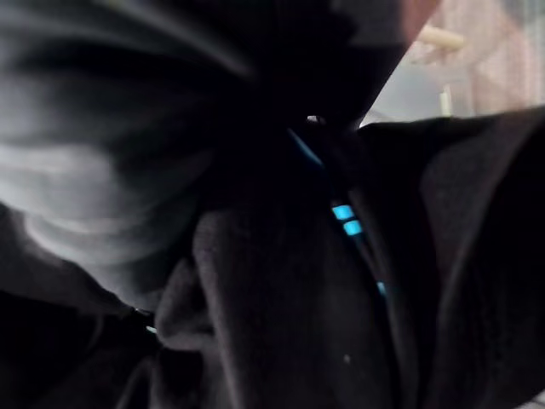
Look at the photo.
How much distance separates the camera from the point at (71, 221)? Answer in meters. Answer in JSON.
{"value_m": 0.062}
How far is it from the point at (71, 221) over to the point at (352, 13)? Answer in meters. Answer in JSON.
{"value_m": 0.103}
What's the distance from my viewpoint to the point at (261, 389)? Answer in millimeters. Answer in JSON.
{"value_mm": 58}
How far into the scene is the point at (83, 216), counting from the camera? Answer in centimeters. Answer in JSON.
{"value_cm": 6.0}
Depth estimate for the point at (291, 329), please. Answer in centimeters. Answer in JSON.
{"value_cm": 6.5}
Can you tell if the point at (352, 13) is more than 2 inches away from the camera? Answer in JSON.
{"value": true}
